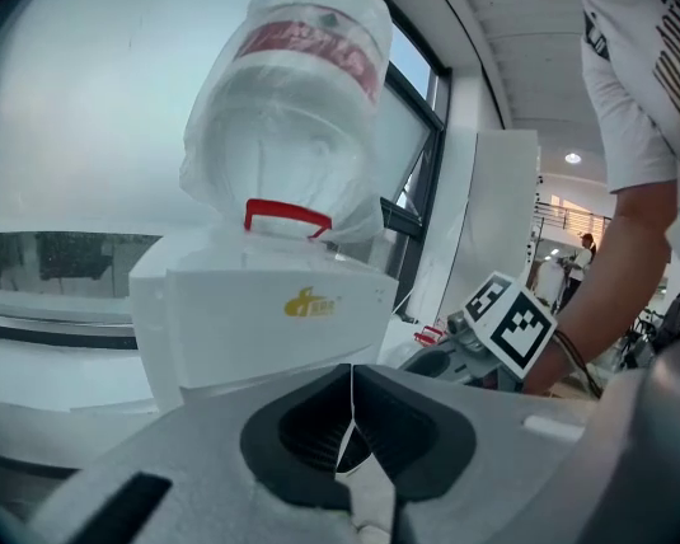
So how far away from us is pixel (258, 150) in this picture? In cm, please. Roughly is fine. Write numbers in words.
seventeen centimetres

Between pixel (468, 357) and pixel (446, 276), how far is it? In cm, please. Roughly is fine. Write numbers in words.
one hundred eighteen centimetres

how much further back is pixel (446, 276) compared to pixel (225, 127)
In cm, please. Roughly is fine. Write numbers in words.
one hundred two centimetres

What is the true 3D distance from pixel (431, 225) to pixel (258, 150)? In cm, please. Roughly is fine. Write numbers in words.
one hundred thirty-six centimetres

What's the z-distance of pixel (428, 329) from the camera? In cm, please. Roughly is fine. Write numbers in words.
ninety-five centimetres

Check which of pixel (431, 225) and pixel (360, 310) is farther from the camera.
pixel (431, 225)

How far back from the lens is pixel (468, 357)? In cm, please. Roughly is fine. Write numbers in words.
sixteen centimetres

